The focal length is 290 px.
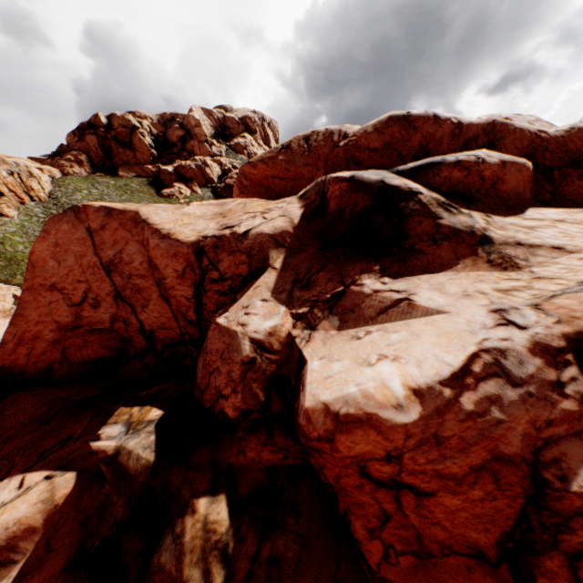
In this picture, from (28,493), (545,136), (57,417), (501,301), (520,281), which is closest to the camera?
(501,301)

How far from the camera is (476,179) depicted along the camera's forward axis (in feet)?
49.9

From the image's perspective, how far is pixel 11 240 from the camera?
35812 millimetres

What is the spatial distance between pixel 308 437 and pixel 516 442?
188 inches

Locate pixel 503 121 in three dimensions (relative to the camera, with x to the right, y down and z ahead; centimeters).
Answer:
(1275, -1023, 1755)

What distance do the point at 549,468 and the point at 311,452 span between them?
538 centimetres

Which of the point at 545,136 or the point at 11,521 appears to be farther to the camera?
the point at 545,136

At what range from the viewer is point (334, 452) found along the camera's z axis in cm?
729

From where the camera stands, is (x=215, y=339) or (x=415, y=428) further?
(x=215, y=339)

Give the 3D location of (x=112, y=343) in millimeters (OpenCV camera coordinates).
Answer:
(-11341, 3319, 18469)

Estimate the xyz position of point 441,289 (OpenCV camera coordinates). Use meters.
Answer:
(5.53, -0.08, 10.75)

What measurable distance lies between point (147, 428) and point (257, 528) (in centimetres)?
529

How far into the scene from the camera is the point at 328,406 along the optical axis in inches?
301

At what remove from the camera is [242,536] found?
8.66 meters

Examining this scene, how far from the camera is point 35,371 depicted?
749 inches

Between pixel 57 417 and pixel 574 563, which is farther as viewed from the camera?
pixel 57 417

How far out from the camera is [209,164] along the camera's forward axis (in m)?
63.8

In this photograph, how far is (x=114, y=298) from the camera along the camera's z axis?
61.1 ft

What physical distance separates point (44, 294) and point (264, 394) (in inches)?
685

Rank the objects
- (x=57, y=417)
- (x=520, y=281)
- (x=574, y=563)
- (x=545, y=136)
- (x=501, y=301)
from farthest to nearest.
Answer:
(x=545, y=136)
(x=57, y=417)
(x=520, y=281)
(x=501, y=301)
(x=574, y=563)

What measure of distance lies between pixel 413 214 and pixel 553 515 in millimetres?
10992

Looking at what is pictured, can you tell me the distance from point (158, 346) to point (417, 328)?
50.6 feet

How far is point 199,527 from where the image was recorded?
8.70 meters
